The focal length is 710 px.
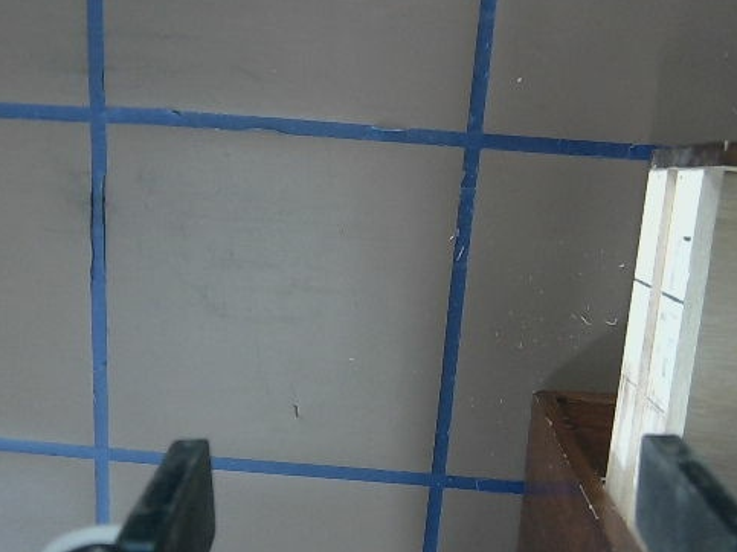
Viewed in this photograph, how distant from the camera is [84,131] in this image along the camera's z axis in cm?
45.5

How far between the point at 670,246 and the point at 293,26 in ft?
0.848

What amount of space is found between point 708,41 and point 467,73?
0.147 metres

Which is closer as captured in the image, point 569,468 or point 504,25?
point 569,468

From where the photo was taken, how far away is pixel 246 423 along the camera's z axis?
0.496 metres

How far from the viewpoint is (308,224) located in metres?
0.463

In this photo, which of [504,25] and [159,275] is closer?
[504,25]

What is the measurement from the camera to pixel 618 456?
14.17 inches

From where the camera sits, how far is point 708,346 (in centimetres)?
35.3

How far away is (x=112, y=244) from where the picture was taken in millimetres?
471

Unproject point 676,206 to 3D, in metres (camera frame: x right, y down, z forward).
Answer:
(0.133, -0.030, 0.308)

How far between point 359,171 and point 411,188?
35mm

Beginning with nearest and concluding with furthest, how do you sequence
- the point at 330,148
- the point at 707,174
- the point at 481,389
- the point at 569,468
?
the point at 707,174 < the point at 569,468 < the point at 330,148 < the point at 481,389

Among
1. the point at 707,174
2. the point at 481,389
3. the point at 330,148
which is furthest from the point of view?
the point at 481,389

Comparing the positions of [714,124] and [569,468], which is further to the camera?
[714,124]

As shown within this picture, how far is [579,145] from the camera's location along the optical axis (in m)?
0.446

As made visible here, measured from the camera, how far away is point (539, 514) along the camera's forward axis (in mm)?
448

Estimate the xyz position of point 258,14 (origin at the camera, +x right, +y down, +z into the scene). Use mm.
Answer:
(-67, -160, 435)

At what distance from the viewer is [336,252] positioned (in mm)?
467

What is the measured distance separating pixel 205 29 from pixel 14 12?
0.390 ft

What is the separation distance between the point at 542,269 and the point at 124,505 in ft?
1.110

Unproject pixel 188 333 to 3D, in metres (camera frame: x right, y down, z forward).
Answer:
(-0.122, 0.039, 0.483)

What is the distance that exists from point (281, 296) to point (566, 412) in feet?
0.654
